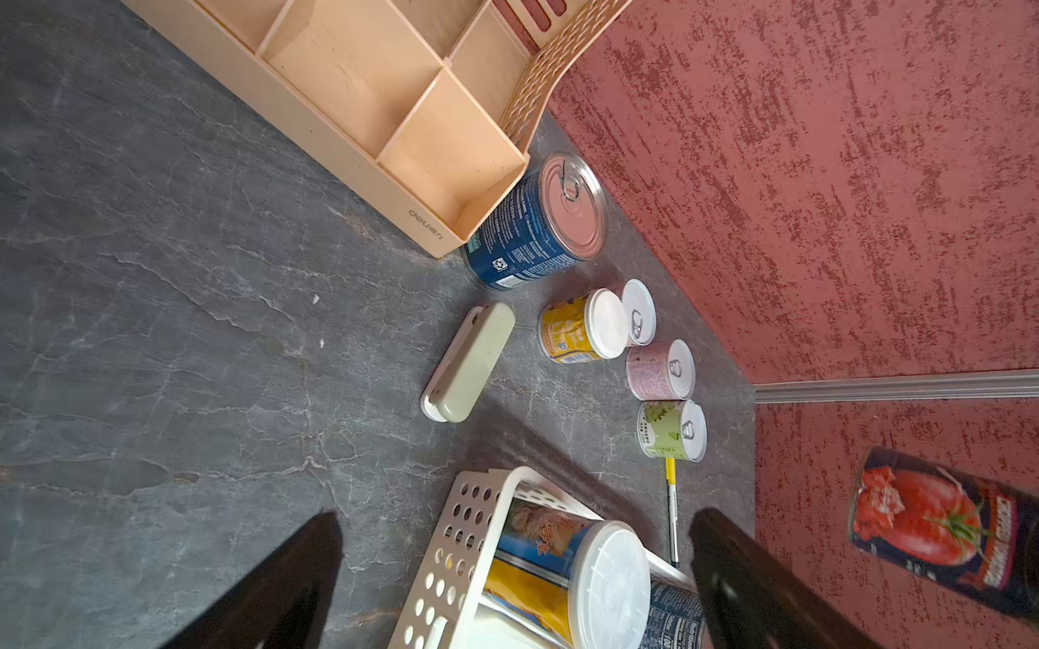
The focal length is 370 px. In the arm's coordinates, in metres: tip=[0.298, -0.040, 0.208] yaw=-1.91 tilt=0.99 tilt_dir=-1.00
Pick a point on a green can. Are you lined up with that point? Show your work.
Green can: pixel (669, 429)
Spot straight below the gripper: (308, 465)
Error right in the image ≈ 0.405 m
Error up in the image ≈ 0.016 m
Image right, in the arm's axes = (cos(yaw), sin(yaw)) = (cos(-1.91), sin(-1.91)) = (-0.333, -0.943)
Image up, in the arm's axes = (-sin(yaw), cos(yaw)) = (0.943, -0.333)
Move = error right · image right + error up · image up = 0.405 · (-0.333, -0.943) + 0.016 · (0.943, -0.333) = (-0.120, -0.387) m
New position = tip + move = (0.298, -0.040) + (-0.120, -0.387) = (0.178, -0.427) m
Distance to move = √((-0.120)² + (-0.387)²) = 0.405 m
Lined up (within 0.02 m)? 0.405 ≥ 0.02, so no
